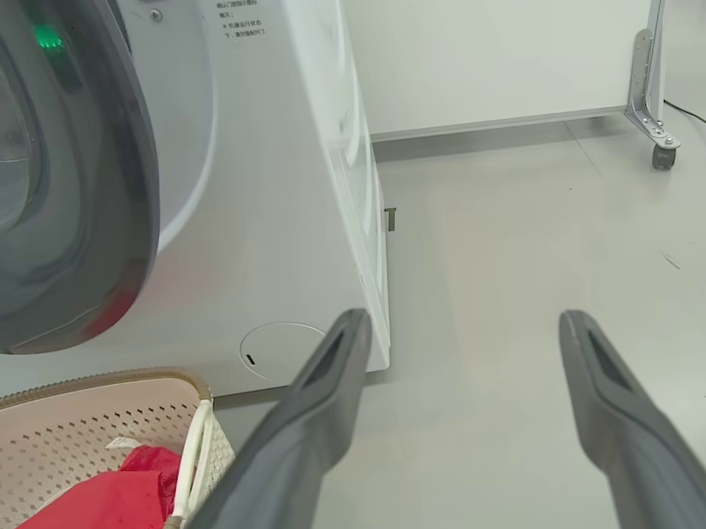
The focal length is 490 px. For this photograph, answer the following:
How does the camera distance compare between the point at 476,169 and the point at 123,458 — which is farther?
the point at 476,169

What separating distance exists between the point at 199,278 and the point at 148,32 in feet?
0.69

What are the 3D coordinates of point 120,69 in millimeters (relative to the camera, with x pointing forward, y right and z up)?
(266, -115, 98)

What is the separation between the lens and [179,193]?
0.45m

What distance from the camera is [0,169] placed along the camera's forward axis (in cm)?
45.2

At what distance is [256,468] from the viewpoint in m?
0.07

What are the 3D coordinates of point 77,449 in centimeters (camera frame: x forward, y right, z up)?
(54.6, -28.3, -19.2)

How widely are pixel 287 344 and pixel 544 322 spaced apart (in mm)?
334

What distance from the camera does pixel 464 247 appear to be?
78.2cm

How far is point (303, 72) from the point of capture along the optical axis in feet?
1.21

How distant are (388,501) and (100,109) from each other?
1.345ft

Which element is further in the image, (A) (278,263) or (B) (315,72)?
(A) (278,263)

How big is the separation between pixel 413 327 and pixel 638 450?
0.60 metres

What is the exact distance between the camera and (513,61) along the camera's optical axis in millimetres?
903

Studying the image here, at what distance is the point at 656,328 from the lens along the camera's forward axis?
0.57 metres

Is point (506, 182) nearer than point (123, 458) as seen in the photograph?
No

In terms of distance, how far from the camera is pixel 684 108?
1.03 metres
